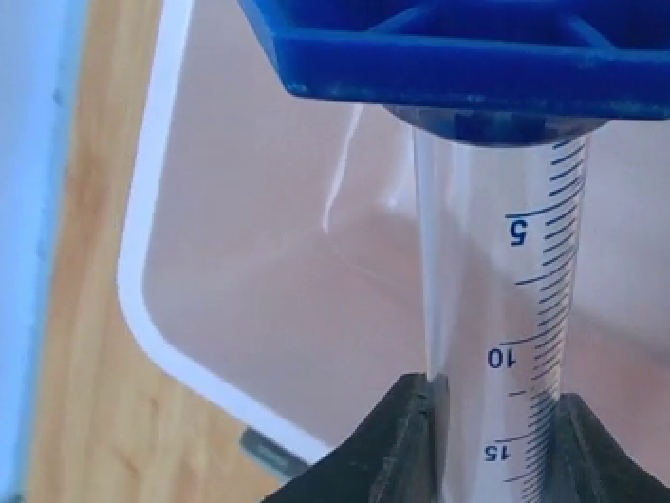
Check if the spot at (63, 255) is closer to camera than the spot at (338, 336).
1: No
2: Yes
1

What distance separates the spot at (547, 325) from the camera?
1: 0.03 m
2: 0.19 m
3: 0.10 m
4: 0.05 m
3

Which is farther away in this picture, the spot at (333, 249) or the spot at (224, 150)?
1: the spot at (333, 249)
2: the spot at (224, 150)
1

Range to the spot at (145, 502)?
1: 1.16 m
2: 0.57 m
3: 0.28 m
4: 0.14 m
2

